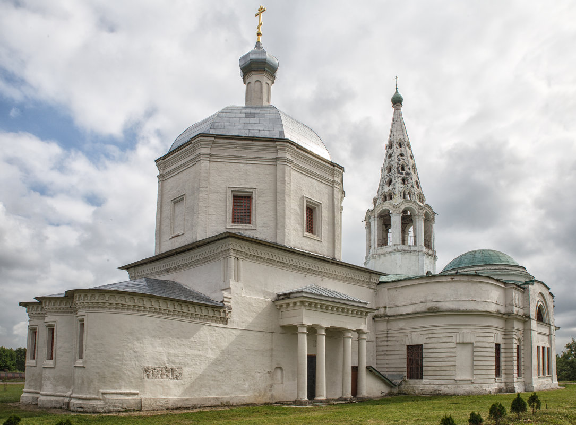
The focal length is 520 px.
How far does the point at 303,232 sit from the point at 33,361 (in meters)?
11.5

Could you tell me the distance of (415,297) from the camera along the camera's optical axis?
23.7m

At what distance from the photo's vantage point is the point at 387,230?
37125 millimetres

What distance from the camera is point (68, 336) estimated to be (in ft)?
58.5

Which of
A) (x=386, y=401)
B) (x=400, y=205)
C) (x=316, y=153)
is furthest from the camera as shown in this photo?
(x=400, y=205)

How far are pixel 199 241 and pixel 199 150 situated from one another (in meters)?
4.14

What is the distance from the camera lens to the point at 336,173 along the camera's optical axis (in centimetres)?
2394

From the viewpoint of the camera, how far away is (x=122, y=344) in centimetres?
1547

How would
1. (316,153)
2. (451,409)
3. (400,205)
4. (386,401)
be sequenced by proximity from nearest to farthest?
(451,409) → (386,401) → (316,153) → (400,205)

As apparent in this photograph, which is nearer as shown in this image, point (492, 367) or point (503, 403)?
point (503, 403)

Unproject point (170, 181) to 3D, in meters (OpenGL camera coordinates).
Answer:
(-5.15, 1.38, -22.86)

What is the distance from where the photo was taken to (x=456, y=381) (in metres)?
21.7

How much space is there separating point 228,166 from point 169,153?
317cm

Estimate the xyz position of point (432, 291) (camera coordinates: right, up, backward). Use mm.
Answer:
(6458, -3524, -23188)

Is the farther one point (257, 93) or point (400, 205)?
point (400, 205)

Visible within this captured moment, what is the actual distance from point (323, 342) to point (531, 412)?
704 cm

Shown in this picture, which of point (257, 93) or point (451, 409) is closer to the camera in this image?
point (451, 409)

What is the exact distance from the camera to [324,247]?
2278cm

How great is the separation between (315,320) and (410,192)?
2013cm

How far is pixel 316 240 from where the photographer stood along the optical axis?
22531mm

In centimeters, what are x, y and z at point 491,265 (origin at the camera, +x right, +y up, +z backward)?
(1315, -343, -3366)

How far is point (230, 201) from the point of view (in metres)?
21.2

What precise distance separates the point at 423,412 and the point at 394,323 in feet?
28.0
